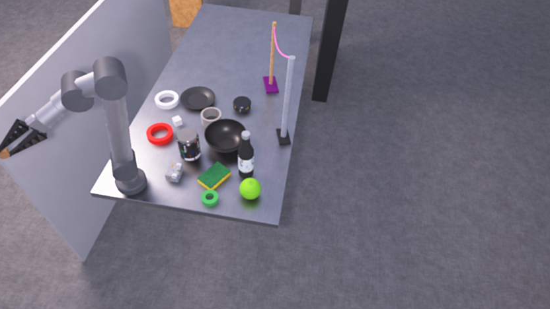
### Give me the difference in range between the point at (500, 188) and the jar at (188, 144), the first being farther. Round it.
I'd say 1.0m.

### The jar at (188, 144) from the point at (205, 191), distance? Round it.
They're about 0.2m apart.

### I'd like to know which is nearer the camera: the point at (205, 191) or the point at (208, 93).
Closer: the point at (205, 191)

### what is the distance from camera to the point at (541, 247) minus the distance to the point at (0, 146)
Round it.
Estimated 1.1m.

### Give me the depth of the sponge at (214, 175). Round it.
Depth: 1.4m.

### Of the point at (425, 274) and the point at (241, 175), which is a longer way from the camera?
The point at (425, 274) is the more distant one.

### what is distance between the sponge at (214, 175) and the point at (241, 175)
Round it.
Somewhere around 0.1m.

